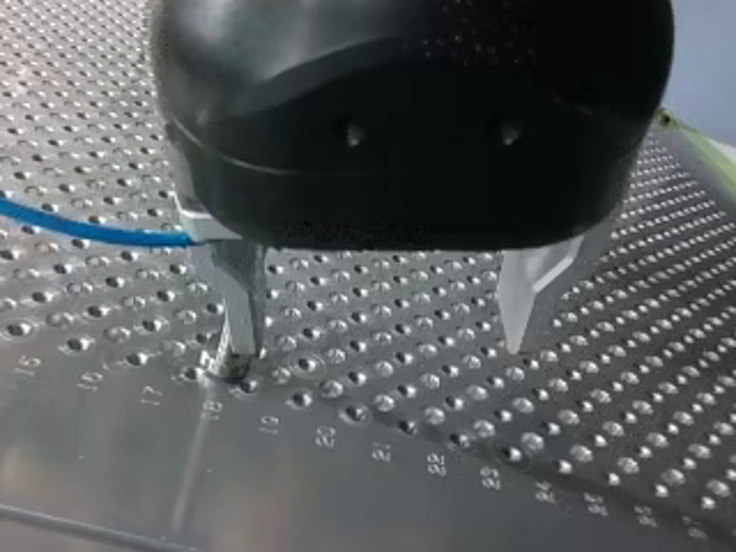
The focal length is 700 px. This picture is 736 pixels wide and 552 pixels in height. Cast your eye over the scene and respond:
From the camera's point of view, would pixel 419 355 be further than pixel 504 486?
Yes

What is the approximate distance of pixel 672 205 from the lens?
1.840 feet

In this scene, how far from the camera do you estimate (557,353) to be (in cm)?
32.8

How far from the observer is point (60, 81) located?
1.337ft

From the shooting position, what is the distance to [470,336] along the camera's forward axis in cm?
32.1

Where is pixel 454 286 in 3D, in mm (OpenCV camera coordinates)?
(43, 5, 353)

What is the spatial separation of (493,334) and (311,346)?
0.309 ft

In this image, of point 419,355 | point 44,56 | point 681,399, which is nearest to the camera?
point 419,355

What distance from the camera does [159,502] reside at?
195mm

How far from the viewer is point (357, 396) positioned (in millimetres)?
259

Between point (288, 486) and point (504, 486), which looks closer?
point (288, 486)

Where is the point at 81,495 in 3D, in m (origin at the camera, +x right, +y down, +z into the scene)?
(-0.079, 0.061, 0.189)

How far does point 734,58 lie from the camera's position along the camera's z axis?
1.007m

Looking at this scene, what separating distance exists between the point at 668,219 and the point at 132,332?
0.422m

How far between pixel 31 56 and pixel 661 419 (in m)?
0.405

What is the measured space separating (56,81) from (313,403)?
27.7 centimetres

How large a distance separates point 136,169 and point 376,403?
18.0 centimetres

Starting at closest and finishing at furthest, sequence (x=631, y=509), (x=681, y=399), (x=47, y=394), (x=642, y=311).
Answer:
(x=47, y=394) < (x=631, y=509) < (x=681, y=399) < (x=642, y=311)

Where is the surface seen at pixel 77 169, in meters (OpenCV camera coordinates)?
(-0.140, -0.052, 0.332)

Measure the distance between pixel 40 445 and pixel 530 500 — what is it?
0.160 m

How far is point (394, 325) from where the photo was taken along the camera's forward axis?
30.6cm

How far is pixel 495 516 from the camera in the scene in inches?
9.14
